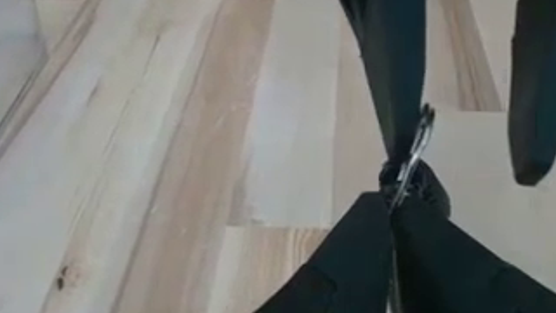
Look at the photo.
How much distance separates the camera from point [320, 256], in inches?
3.1
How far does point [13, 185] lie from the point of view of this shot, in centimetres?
26.8
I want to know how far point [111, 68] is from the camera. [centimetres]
33.1
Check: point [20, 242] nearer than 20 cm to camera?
No.
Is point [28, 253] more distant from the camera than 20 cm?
Yes.
